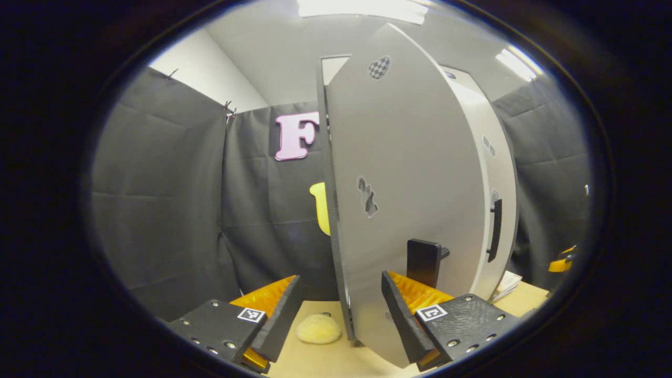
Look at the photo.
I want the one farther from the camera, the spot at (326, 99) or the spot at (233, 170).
The spot at (233, 170) is the more distant one.
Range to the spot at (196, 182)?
It's 0.605m away.
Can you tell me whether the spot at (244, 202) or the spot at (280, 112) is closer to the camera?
The spot at (244, 202) is nearer the lens.
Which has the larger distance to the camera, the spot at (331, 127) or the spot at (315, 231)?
The spot at (315, 231) lies farther out.
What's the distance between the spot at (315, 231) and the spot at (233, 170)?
Close to 0.593m.
